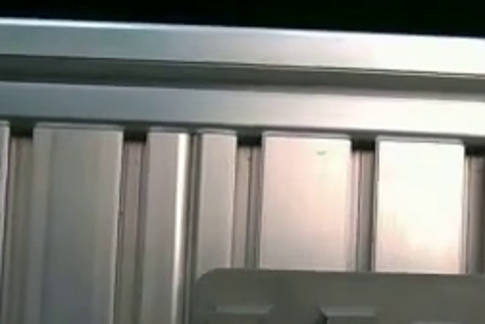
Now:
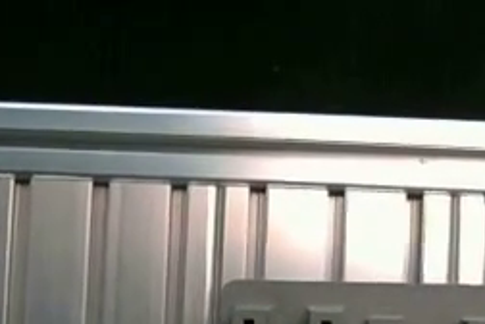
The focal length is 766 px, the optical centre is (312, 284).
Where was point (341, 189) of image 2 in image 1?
[370, 140]
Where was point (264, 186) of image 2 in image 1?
[259, 134]
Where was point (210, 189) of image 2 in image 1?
[180, 139]
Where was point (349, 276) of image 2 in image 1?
[382, 265]
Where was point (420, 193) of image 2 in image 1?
[484, 146]
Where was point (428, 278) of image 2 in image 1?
out of view
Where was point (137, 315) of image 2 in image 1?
[73, 321]
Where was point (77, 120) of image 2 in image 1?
out of view
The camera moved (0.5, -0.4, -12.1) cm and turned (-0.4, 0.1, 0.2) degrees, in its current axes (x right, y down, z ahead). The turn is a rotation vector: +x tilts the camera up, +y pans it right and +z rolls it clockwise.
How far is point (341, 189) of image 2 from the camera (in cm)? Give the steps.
Match in image 1: (370, 140)
Lens distortion: small
With the camera's turn undone = (370, 140) rotated by (0.4, -0.1, -0.2) degrees = (368, 134)
Parallax in y = 134 − 189 = -55 px
Pixels from centre = 134 − 284 = -150 px
Depth = (focal length × move down − pixels from centre × move ahead) / parallax = (766 × (-0.4) − (-150) × (-12.1)) / (-55) = (-306.4 − 1815) / (-55) = -2121.4 / (-55) = 38.6 cm
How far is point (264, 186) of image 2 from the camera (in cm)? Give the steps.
Match in image 1: (259, 134)
Lens distortion: small
With the camera's turn undone = (259, 134) rotated by (0.4, -0.1, -0.2) degrees = (257, 129)
Parallax in y = 129 − 186 = -57 px
Pixels from centre = 129 − 284 = -155 px
Depth = (focal length × move down − pixels from centre × move ahead) / parallax = (766 × (-0.4) − (-155) × (-12.1)) / (-57) = (-306.4 − 1875.5) / (-57) = -2181.9 / (-57) = 38.3 cm
